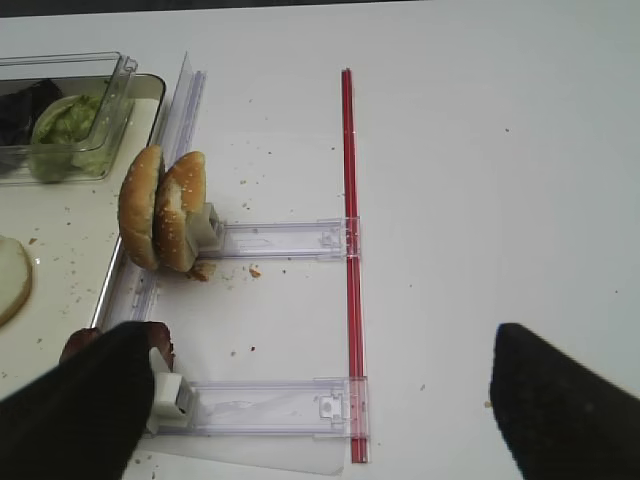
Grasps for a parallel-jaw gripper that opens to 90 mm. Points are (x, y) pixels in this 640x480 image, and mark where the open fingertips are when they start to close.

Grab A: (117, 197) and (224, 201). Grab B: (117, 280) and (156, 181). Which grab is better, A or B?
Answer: A

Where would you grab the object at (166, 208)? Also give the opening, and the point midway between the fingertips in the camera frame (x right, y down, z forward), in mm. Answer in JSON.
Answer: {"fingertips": [[115, 203], [222, 198]], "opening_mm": 77, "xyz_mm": [-111, -17, 353]}

